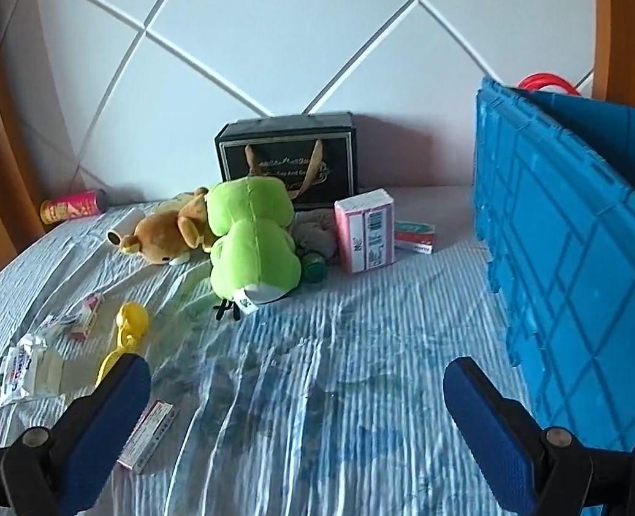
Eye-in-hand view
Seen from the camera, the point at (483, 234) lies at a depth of 51.1 centimeters.
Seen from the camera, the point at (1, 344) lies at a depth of 51.2 centimeters.
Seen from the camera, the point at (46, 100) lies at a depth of 75.0 centimeters.
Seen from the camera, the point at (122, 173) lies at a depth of 88.7 centimeters.
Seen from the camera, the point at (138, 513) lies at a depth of 30.7 centimeters.
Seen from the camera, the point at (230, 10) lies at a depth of 65.4 centimeters.
